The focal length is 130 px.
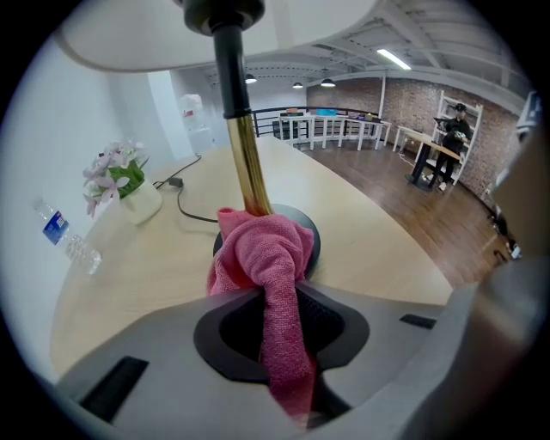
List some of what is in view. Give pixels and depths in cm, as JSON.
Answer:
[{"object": "pink cloth", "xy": [268, 257], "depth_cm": 9.8}, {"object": "brass pole", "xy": [244, 151], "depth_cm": 7.9}]

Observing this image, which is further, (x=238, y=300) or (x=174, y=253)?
(x=174, y=253)

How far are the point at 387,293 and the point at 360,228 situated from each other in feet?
0.331

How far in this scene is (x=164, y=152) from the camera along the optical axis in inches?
32.12

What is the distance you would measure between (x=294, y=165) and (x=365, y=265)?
0.312 m

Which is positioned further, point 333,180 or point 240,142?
point 333,180

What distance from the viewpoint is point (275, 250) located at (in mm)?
100

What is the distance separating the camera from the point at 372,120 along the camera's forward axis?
2268 mm

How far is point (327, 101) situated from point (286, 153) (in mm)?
5605

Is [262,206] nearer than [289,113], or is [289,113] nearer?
[262,206]

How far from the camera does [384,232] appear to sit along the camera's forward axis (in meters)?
0.167

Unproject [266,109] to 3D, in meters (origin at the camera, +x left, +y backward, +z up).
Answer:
(0.234, -2.770, 2.781)

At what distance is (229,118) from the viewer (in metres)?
0.064

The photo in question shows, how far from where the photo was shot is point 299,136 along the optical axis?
3255mm

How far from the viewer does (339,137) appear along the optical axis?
2827 mm

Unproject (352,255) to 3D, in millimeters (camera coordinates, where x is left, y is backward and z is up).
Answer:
(-99, -149, -50)

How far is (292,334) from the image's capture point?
0.076 meters

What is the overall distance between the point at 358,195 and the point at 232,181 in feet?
0.981
